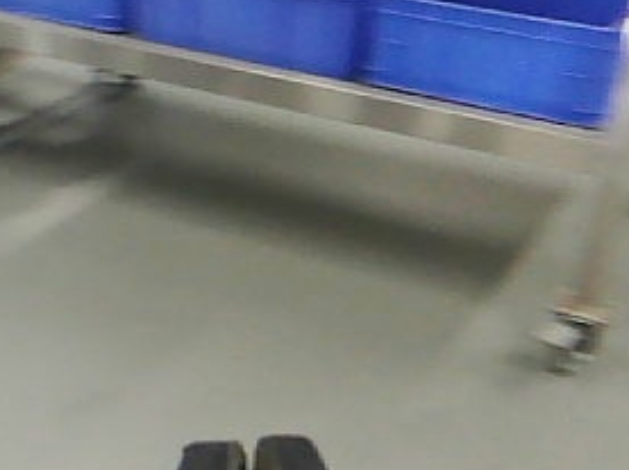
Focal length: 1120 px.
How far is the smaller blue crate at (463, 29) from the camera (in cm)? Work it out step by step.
Actual size: about 41.4 cm
Opposite edges: (373, 15), (622, 56)
Size in the image = sqrt((622 - 373)^2 + (56 - 15)^2) = 252 px
Depth = focal length * actual size / size in the image = 1120 * 41.4 / 252 = 184.0 cm
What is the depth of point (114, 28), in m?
2.186
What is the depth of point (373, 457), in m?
1.645
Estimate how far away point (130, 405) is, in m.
1.739
